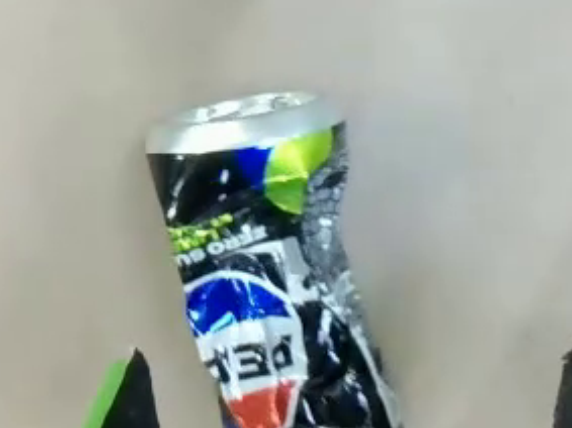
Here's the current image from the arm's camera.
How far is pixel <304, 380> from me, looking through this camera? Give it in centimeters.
17.8
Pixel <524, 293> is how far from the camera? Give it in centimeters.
22.7
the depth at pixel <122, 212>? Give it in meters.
0.212
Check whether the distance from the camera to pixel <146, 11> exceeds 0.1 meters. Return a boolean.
true
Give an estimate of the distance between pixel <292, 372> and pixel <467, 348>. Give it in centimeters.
7.6
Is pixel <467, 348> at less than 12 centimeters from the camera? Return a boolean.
false
